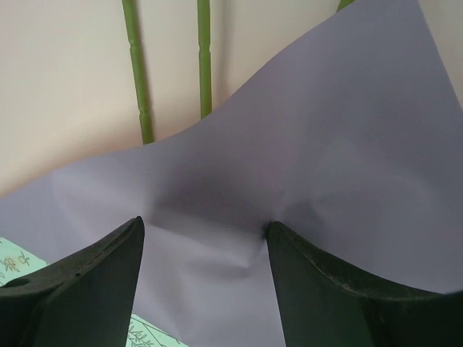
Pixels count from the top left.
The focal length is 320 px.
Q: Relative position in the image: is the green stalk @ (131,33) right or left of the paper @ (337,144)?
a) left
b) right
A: a)
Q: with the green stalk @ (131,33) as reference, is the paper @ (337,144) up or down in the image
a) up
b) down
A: b)
